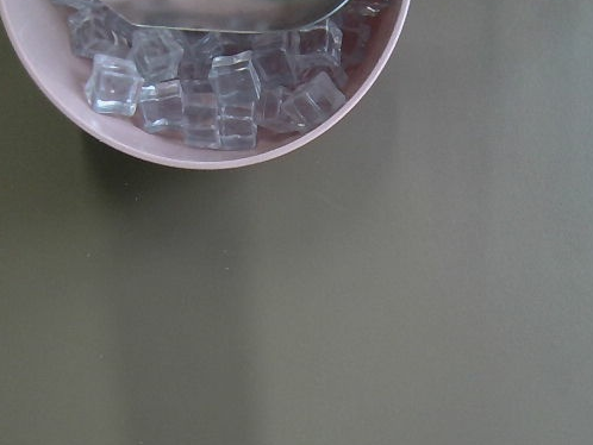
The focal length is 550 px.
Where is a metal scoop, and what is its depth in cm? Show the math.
Location: (220, 6)
Endpoints: (108, 7), (339, 7)
Apparent size = 339 - 108 = 231 px
Real size: about 11.8 cm
Depth = focal length * real size / apparent size = 550 * 11.8 / 231 = 28.1 cm
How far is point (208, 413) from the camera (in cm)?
37.0
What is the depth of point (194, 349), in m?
0.367
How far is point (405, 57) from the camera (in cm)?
35.1
